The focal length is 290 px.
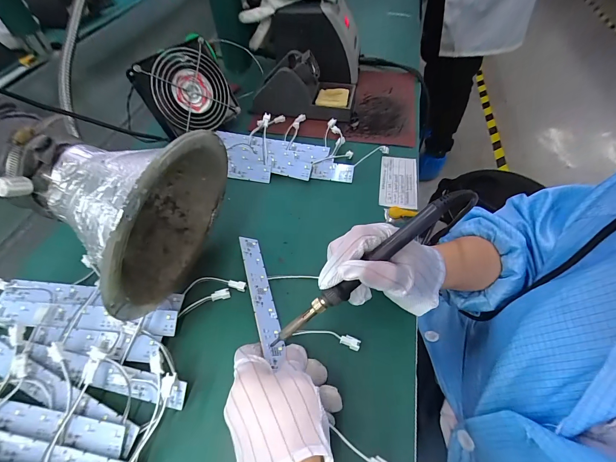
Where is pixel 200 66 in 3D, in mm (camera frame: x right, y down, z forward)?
(-160, -245, 436)

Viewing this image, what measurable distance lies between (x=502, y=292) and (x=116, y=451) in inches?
15.23

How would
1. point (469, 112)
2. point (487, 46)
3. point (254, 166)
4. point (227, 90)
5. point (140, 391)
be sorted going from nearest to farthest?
point (140, 391) → point (254, 166) → point (227, 90) → point (487, 46) → point (469, 112)

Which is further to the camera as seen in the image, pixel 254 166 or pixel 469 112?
pixel 469 112

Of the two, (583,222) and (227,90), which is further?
(227,90)

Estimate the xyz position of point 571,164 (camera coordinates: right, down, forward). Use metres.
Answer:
(1.357, -0.341, 1.511)

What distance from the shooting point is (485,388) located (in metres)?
0.29

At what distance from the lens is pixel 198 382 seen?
269 millimetres

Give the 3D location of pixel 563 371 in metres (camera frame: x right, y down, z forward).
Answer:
(0.191, 0.105, 0.219)

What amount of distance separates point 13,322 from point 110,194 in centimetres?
21.7

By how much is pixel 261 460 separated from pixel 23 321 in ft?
0.96

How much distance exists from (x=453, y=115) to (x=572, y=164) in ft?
2.64

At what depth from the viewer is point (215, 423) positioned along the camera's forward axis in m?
0.26

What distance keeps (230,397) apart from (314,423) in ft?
0.22

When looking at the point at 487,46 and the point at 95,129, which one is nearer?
the point at 95,129

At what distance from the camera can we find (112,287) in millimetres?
204

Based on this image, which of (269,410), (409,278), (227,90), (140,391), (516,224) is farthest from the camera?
(227,90)

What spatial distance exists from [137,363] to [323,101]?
1.489 feet

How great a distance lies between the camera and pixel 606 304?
0.20 meters

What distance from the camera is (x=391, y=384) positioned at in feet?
0.92

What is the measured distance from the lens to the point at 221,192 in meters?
0.34

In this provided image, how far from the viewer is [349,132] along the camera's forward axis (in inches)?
19.02

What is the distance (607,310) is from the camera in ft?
0.67
